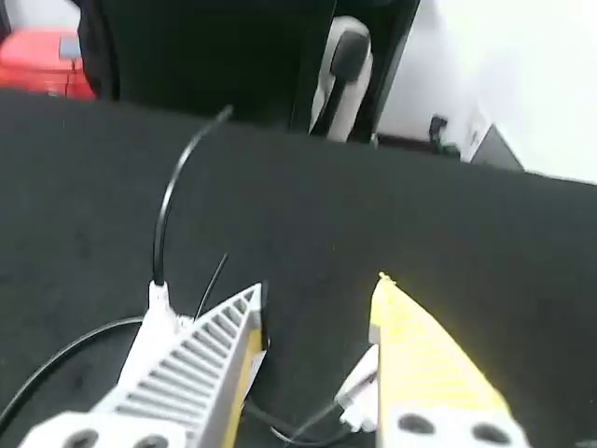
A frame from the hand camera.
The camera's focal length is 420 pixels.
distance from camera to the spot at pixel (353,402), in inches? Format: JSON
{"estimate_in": 10.1}
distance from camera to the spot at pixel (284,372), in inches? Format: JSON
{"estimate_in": 10.5}
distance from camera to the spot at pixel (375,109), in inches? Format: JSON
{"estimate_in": 54.1}
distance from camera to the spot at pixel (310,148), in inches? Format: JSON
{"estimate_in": 17.9}
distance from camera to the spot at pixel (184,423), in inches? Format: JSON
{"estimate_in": 3.0}
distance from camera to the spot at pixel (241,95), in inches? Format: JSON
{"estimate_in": 26.9}
